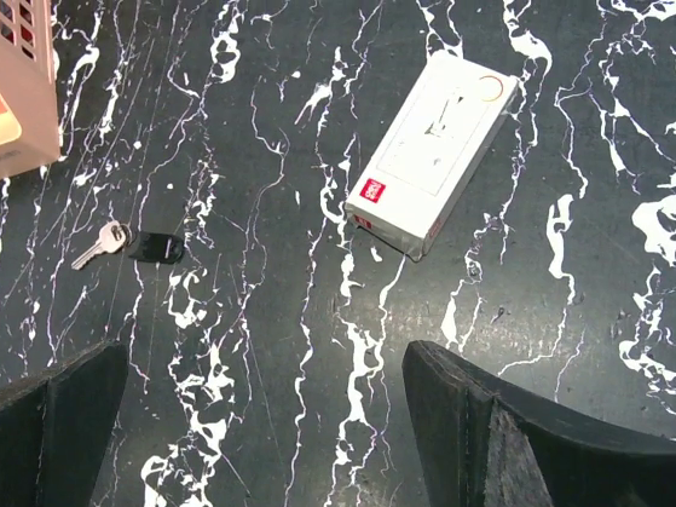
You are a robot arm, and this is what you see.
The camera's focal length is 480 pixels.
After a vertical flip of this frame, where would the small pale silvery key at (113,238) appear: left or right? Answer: Left
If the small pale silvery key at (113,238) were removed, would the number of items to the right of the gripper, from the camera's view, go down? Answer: No
